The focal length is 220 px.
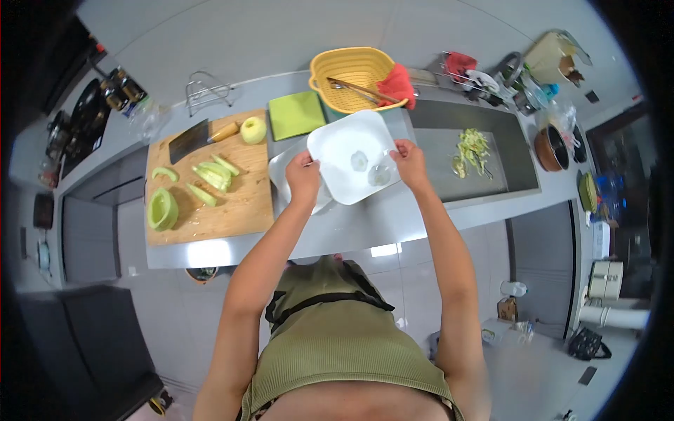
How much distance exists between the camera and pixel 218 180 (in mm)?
495

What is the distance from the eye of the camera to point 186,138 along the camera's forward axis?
517 mm

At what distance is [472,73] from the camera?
483 mm

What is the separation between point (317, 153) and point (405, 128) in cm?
31.6

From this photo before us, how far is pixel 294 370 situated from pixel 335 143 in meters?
0.421

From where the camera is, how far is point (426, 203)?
0.380 metres

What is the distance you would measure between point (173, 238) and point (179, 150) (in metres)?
0.272

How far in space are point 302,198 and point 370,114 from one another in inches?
9.71

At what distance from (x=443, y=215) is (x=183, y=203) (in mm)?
647

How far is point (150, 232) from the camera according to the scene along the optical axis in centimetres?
48.3

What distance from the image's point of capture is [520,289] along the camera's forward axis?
3.638ft

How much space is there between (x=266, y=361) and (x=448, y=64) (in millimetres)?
878

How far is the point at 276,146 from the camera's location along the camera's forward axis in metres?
0.575

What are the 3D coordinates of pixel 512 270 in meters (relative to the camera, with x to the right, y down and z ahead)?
(1.405, 0.459, 1.232)

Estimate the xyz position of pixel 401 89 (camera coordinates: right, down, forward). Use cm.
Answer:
(18.0, -33.8, 50.0)

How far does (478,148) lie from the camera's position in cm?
81.4

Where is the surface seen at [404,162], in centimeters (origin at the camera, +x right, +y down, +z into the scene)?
(14.0, -10.1, 41.5)

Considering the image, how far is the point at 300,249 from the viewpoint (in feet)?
1.773

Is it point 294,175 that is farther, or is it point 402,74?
point 402,74
